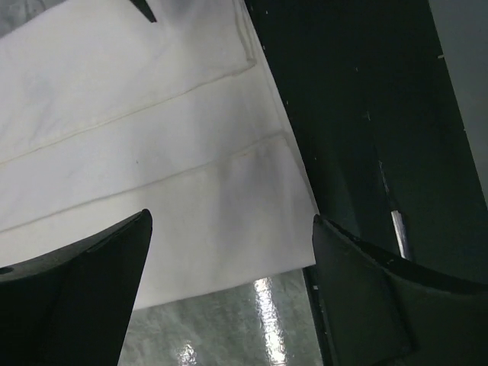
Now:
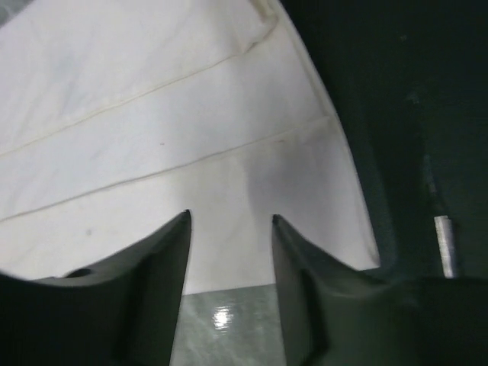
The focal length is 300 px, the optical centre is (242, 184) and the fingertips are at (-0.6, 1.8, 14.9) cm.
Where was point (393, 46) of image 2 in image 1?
[349, 75]
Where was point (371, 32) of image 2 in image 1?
[331, 64]
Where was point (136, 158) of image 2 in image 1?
[110, 176]
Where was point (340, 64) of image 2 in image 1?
[305, 89]
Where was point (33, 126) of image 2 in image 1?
[3, 148]
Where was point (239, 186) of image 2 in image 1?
[211, 198]
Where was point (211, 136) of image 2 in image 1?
[184, 154]
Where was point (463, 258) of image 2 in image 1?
[413, 246]
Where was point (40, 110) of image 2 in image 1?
[11, 133]
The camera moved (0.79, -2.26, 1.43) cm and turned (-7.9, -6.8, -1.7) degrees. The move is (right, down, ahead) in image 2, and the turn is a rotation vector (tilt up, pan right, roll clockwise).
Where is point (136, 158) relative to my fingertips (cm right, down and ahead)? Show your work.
Same point in image 1: (110, 176)
Lens distortion: small
With the camera's turn undone = (110, 176) rotated by (7.9, 6.8, 1.7) degrees = (150, 132)
Disparity in y = 132 - 158 = -26 px
Pixels from centre = 132 - 184 = -52 px
Depth = (focal length * move down - pixels from centre * move ahead) / disparity = (300 * (-2.26) - (-52) * 1.43) / (-26) = (-678 - (-74.36)) / (-26) = -603.64 / (-26) = 23.2 cm
Right of the camera = (x - centre x) * depth / focal length = (136 - 242) * 23.2 / 300 = -8.2 cm
Down from the camera = (y - centre y) * depth / focal length = (158 - 184) * 23.2 / 300 = -2.0 cm
From the fingertips = (right, down, depth) - fingertips = (-8.2, -2.0, 23.2) - (-0.6, 1.8, 14.9) = (-7.6, -3.8, 8.3) cm
Would the fingertips close on that exact spot? no
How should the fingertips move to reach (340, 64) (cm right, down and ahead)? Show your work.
Same point in image 1: (305, 89)
Lens distortion: small
With the camera's turn undone = (305, 89) rotated by (7.9, 6.8, 1.7) degrees = (352, 39)
Disparity in y = 39 - 64 = -25 px
Pixels from centre = 39 - 184 = -145 px
Depth = (focal length * move down - pixels from centre * move ahead) / disparity = (300 * (-2.26) - (-145) * 1.43) / (-25) = (-678 - (-207.35)) / (-25) = -470.65 / (-25) = 18.8 cm
Right of the camera = (x - centre x) * depth / focal length = (340 - 242) * 18.8 / 300 = 6.1 cm
Down from the camera = (y - centre y) * depth / focal length = (64 - 184) * 18.8 / 300 = -7.5 cm
From the fingertips = (right, down, depth) - fingertips = (6.1, -7.5, 18.8) - (-0.6, 1.8, 14.9) = (6.7, -9.3, 3.9) cm
Would the fingertips close on that exact spot? no
